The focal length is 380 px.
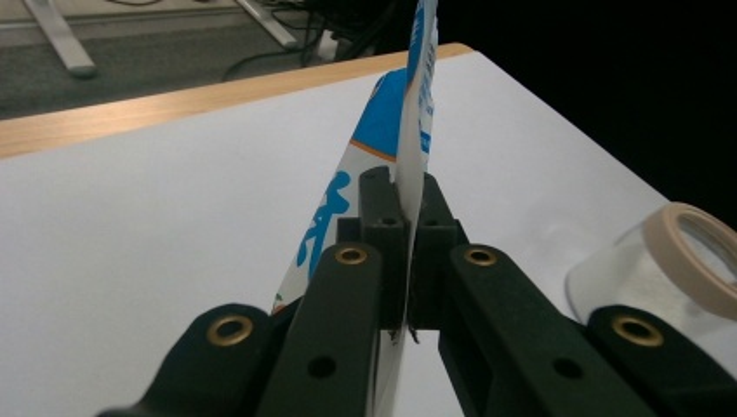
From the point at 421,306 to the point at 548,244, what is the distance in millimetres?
287

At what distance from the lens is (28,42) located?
1160mm

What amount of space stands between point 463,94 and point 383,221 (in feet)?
1.335

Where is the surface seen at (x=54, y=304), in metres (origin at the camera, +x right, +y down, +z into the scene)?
(-0.152, 0.046, 0.181)

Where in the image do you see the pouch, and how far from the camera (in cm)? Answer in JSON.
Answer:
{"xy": [414, 113], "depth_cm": 9.6}

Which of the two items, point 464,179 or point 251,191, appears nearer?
point 251,191

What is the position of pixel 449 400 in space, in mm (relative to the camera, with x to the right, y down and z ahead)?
(46, 110, 216)

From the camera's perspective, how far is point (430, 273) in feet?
0.281

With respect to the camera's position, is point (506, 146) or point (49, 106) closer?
point (506, 146)

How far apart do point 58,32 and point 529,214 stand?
154.4cm

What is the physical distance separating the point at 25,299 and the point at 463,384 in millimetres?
210

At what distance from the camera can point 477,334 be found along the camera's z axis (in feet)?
0.207

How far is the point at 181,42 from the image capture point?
1420mm

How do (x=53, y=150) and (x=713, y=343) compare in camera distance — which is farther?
(x=713, y=343)

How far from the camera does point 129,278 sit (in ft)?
0.654

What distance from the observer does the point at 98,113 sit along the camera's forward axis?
27.8 centimetres

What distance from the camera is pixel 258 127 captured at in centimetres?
30.4

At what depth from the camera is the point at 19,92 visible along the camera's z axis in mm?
1039
